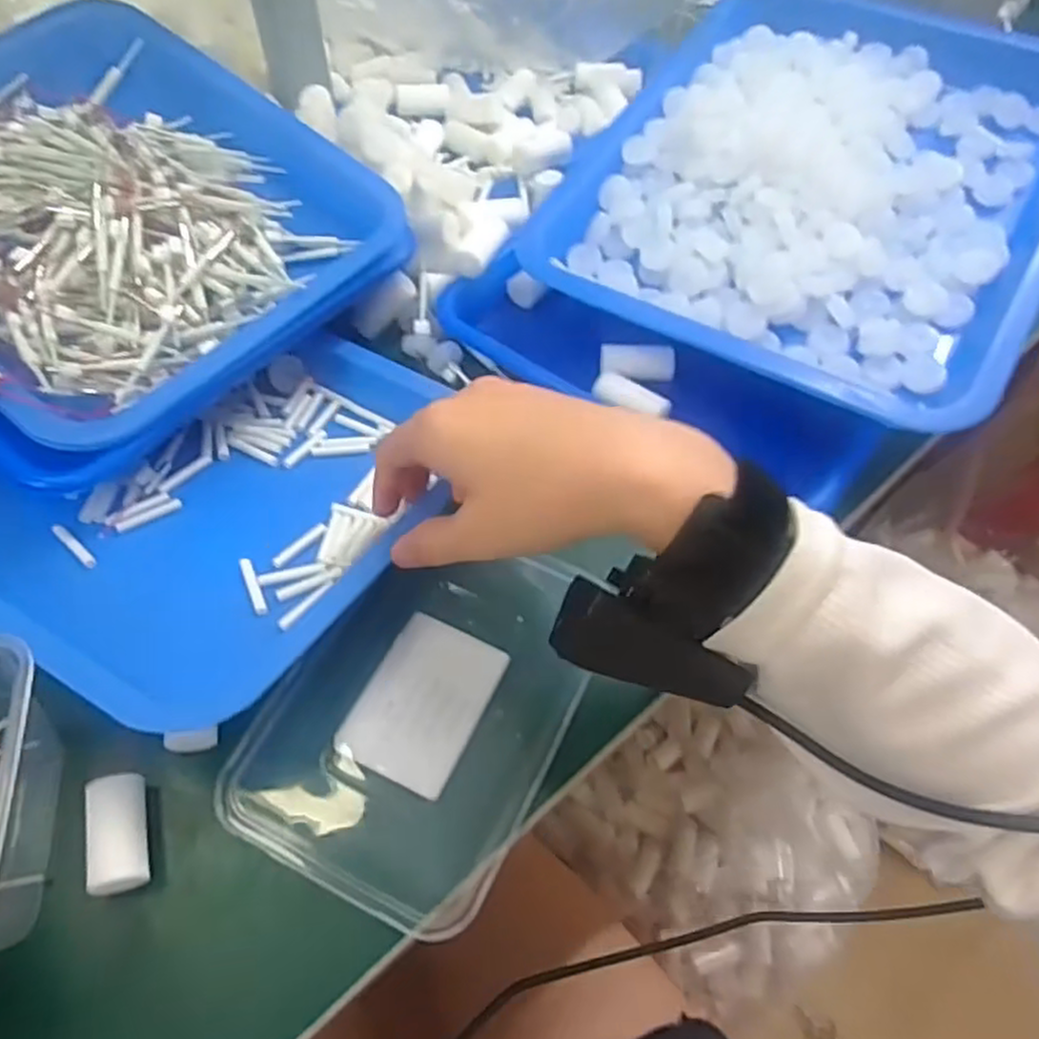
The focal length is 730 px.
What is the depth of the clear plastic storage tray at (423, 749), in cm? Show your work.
Edges: (554, 560), (348, 904)
Real span ≈ 17.6 cm
Span in pixels = √((554 − 348)² + (904 − 560)²) = 401 px
Depth = focal length × real span ÷ span in pixels = 730 × 17.6 ÷ 401 = 32.0 cm
